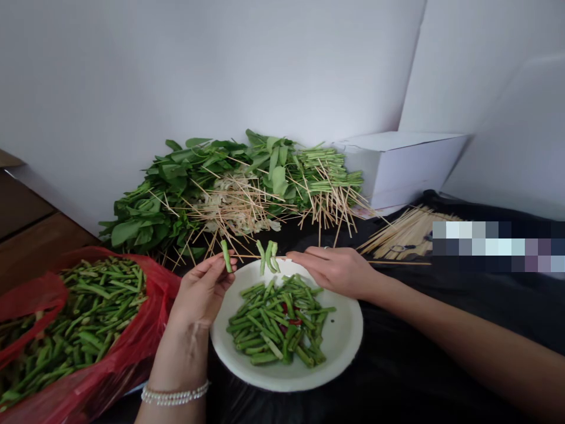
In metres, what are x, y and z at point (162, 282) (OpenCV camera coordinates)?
(-0.201, 0.158, 0.281)

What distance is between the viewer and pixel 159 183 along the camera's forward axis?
48.3cm

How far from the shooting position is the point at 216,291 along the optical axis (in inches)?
10.57

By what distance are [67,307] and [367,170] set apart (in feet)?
2.435

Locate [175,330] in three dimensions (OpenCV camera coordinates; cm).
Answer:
(-12.4, 18.2, 19.4)

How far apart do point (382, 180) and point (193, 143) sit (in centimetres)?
48.9

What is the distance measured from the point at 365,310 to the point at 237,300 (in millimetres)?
207

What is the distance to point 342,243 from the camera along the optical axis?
44.7 centimetres

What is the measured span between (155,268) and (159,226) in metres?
0.186

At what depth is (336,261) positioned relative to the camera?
9.49 inches

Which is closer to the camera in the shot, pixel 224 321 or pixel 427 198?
pixel 224 321

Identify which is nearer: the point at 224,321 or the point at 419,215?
the point at 224,321

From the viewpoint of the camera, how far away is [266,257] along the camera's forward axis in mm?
281

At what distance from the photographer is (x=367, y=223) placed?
49.8 cm

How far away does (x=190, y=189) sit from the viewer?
0.504 m

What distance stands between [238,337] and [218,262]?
0.147 meters

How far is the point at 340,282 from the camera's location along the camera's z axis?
0.241 m

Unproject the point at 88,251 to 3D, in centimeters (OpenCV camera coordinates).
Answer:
(-42.0, 11.3, 34.1)

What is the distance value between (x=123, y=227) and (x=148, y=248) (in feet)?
0.301

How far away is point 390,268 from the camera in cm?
34.6
